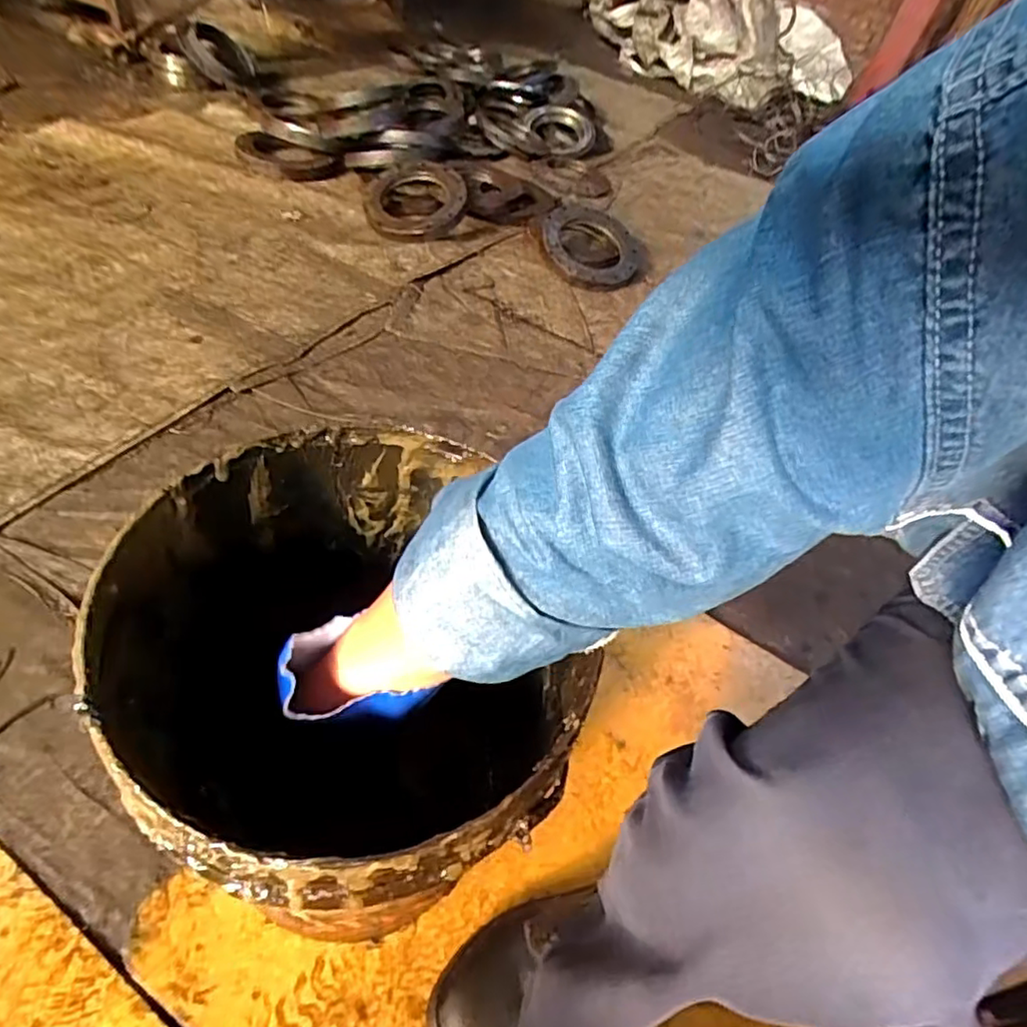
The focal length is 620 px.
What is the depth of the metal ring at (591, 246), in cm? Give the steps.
Opposite edges: (541, 246), (639, 246)
True size ~ 19.6 cm
Size in pixels = 639 - 541 = 98 px
Depth = focal length * true size / size in pixels = 620 * 19.6 / 98 = 124.0 cm
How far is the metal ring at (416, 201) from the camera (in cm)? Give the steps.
Opposite edges: (363, 201), (468, 201)
True size ~ 19.8 cm
Size in pixels = 468 - 363 = 105 px
Depth = focal length * true size / size in pixels = 620 * 19.8 / 105 = 116.9 cm
